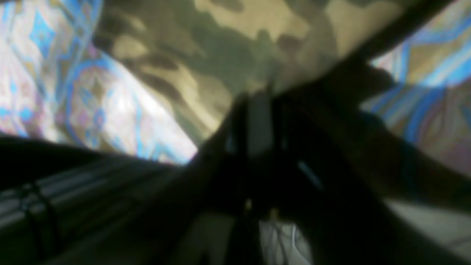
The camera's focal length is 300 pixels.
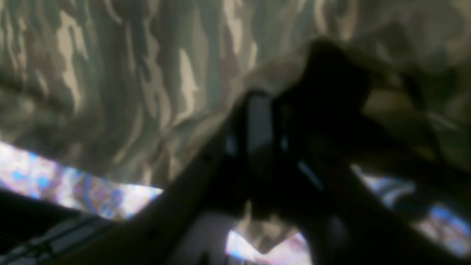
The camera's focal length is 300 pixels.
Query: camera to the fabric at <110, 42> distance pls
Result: 10.2 inches
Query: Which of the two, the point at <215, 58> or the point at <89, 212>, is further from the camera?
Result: The point at <89, 212>
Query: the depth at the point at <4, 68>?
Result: 13.0 inches
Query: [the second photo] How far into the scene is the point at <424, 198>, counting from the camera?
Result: 6.2 inches
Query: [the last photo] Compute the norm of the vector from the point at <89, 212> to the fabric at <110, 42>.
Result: 6.5 inches
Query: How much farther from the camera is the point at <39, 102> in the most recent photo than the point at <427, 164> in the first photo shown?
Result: 7.8 inches
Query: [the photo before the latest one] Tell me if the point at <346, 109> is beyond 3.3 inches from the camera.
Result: Yes
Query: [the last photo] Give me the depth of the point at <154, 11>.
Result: 9.1 inches
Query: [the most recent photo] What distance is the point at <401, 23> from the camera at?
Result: 6.2 inches
